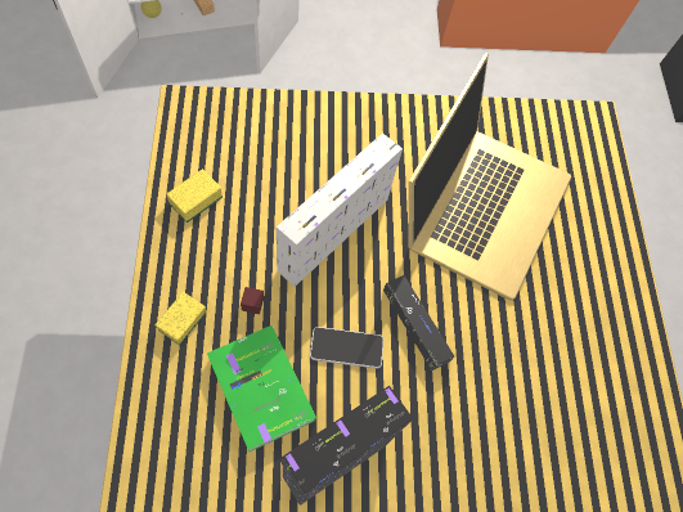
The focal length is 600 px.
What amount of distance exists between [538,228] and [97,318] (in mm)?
1306

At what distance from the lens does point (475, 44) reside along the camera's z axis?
2.420 m

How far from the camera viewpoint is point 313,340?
45.64 inches

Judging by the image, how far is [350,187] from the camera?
111.4cm

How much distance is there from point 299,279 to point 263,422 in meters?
0.299

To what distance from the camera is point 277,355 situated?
3.655 feet

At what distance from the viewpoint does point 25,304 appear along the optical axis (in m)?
1.806

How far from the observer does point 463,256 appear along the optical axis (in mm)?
1268

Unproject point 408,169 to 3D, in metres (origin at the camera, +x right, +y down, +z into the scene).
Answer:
(0.149, -0.194, 1.370)

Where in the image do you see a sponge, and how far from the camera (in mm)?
(194, 196), 1245 mm

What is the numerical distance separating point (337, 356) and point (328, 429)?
315mm

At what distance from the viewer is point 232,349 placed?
1.112 meters

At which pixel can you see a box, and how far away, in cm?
(344, 444), 83.0 cm

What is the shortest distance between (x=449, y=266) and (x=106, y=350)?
110.3cm

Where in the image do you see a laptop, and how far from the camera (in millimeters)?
(480, 200), 1335 millimeters

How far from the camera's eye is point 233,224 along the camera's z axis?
4.161ft

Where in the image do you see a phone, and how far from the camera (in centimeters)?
(346,347), 115.8 centimeters

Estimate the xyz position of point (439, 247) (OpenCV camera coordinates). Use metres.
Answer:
(0.204, -0.016, 1.273)
